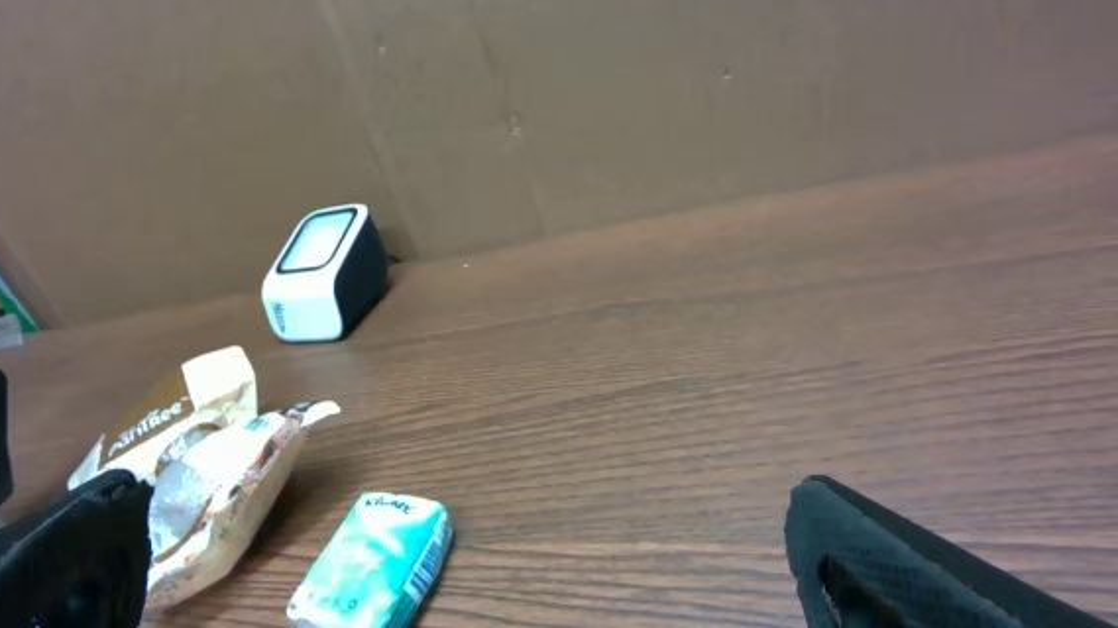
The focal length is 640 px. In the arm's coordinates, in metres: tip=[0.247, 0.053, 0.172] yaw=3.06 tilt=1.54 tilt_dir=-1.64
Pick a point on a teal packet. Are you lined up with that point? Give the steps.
Teal packet: pixel (364, 587)
Spot straight below the gripper: below the image
Gap right in the image ≈ -0.110 m
Gap up in the image ≈ 0.126 m
Image right, in the arm's axes = (cos(yaw), sin(yaw)) = (cos(3.06), sin(3.06)) = (-0.997, 0.082)
Image up, in the arm's axes = (-sin(yaw), cos(yaw)) = (-0.082, -0.997)
Move = gap right · image right + gap up · image up = -0.110 · (-0.997, 0.082) + 0.126 · (-0.082, -0.997) = (0.099, -0.135) m
New position = tip + move = (0.247, 0.053) + (0.099, -0.135) = (0.346, -0.082) m
Distance to move = √(0.099² + (-0.135)²) = 0.167 m
Lined up (within 0.02 m)? 0.167 ≥ 0.02, so no
